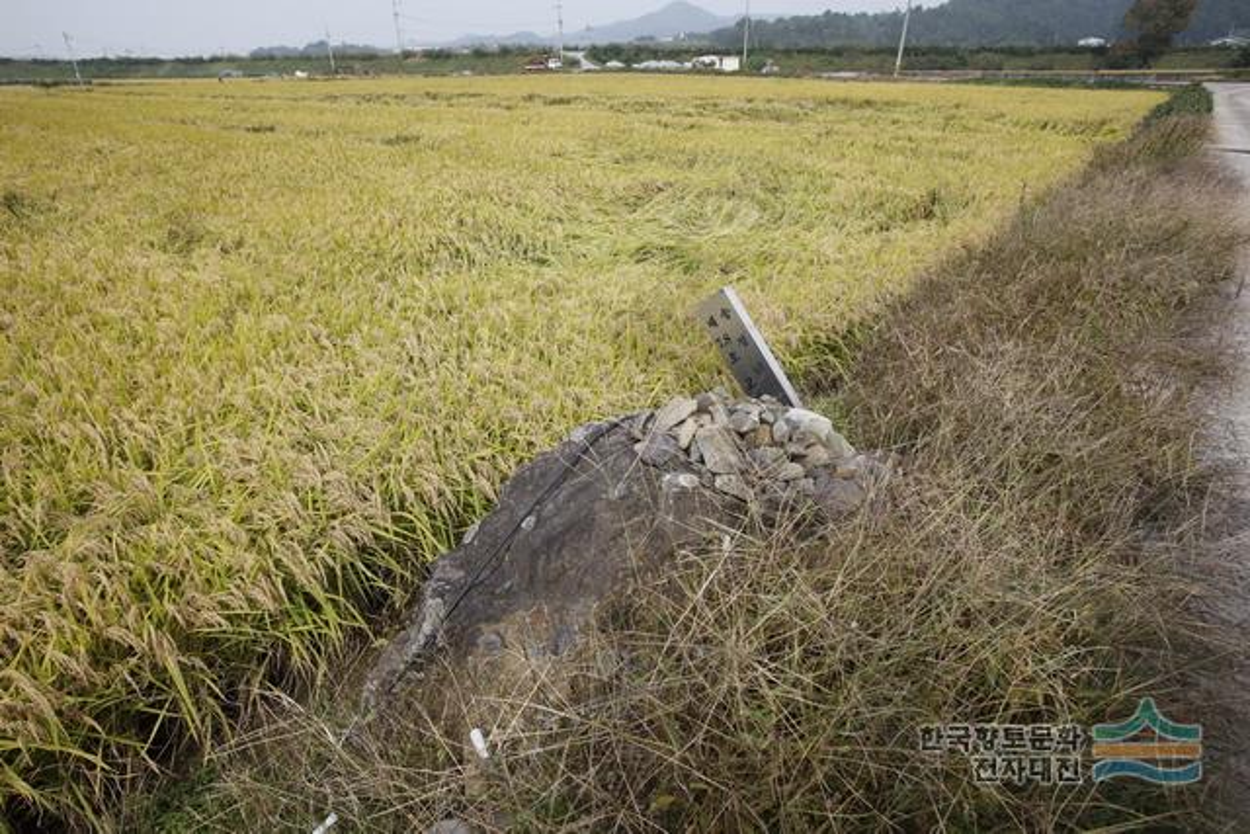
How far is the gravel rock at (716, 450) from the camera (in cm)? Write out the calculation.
Edge pixels: (708, 426), (728, 474)
True size ~ 15.7 cm
Apparent size = sqrt((728 - 708)**2 + (474 - 426)**2) = 52 px
Focal length ~ 620 px
Depth = focal length * true size / apparent size = 620 * 15.7 / 52 = 187.2 cm
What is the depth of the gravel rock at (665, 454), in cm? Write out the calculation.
Edge pixels: (636, 454), (684, 450)
True size ~ 14.5 cm
Apparent size = sqrt((684 - 636)**2 + (454 - 450)**2) = 48 px
Depth = focal length * true size / apparent size = 620 * 14.5 / 48 = 187.3 cm
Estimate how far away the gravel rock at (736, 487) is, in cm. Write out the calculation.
Edge pixels: (714, 477), (754, 493)
True size ~ 12.6 cm
Apparent size = sqrt((754 - 714)**2 + (493 - 477)**2) = 43 px
Depth = focal length * true size / apparent size = 620 * 12.6 / 43 = 181.7 cm
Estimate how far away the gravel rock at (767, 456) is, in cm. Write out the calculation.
Edge pixels: (749, 458), (786, 458)
True size ~ 11.5 cm
Apparent size = 786 - 749 = 37 px
Depth = focal length * true size / apparent size = 620 * 11.5 / 37 = 192.7 cm
